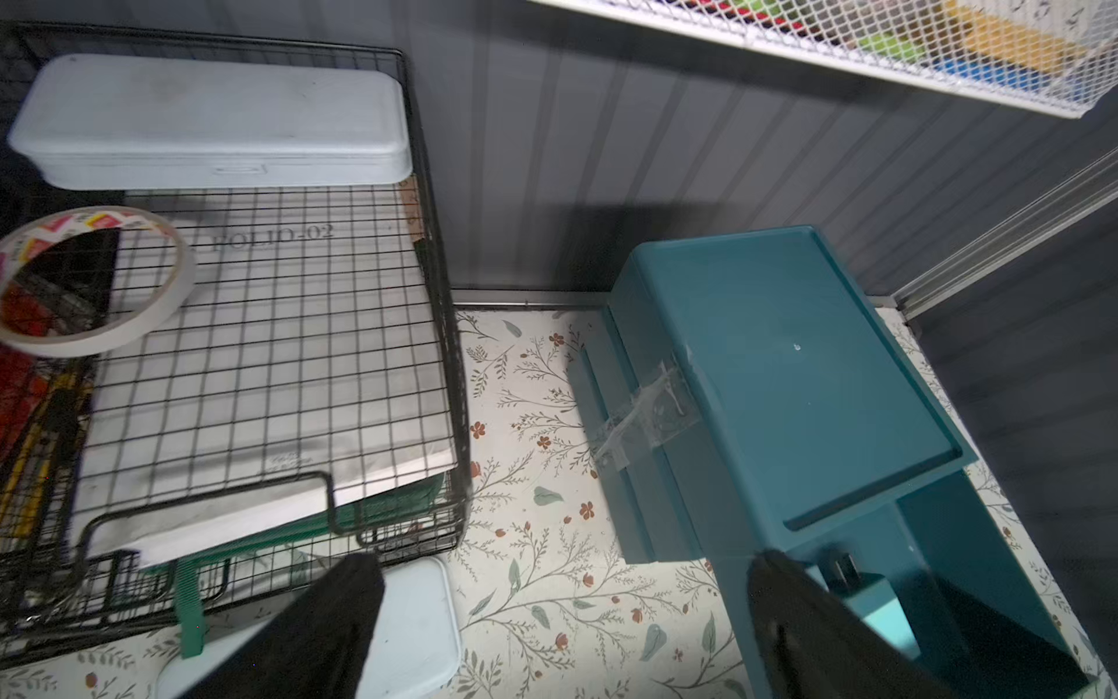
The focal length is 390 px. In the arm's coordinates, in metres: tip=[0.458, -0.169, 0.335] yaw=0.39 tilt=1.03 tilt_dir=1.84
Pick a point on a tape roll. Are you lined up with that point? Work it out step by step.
Tape roll: at (106, 333)
Going straight down, the gripper lands at: (490, 594)
Offset right in the picture: about -0.205 m
Offset up in the picture: about 0.098 m
Picture right, in the arm's axes = (cos(yaw), sin(yaw)) = (cos(0.39), sin(0.39)) = (0.925, 0.380)
Picture up, in the arm's axes = (-sin(yaw), cos(yaw)) = (-0.380, 0.925)
Move = offset right * picture right + offset up * picture up = -0.205 * (0.925, 0.380) + 0.098 * (-0.380, 0.925) = (-0.227, 0.013) m
Target = tip + move = (0.458, -0.169) + (-0.227, 0.013) = (0.231, -0.156) m
Length of the move = sqrt((-0.227)^2 + 0.013^2) = 0.227 m
Lined up (within 0.02 m)? 0.227 >= 0.02, so no
